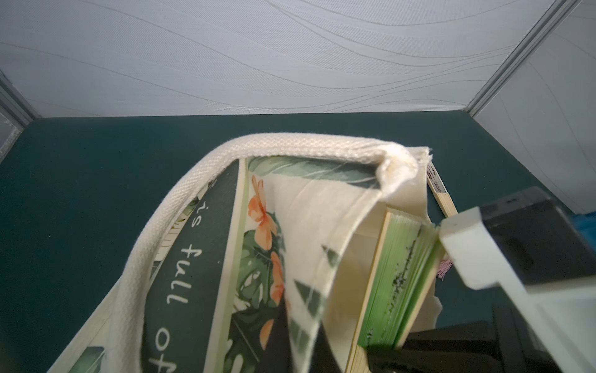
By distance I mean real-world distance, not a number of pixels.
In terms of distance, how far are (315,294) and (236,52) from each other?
46.6 cm

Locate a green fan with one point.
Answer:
(400, 284)

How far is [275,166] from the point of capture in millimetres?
107

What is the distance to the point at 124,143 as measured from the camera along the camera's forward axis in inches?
16.68

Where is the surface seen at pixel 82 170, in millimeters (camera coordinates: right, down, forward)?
(-385, -18, 374)

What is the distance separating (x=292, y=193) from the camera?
0.091m

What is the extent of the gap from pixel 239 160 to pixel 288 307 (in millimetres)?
77

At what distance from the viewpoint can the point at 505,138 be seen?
0.615 meters

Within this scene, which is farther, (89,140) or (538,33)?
(538,33)

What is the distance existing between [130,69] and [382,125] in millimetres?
587

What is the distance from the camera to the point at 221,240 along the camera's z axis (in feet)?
0.370

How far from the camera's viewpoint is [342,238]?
71mm

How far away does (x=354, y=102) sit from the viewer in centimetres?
57.3

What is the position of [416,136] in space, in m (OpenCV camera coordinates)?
(0.327, -0.113, 0.562)

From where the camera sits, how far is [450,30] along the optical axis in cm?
47.7

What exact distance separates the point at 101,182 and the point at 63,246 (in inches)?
4.33

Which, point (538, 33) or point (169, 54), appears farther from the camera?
point (538, 33)

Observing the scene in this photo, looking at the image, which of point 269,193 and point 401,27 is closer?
point 269,193
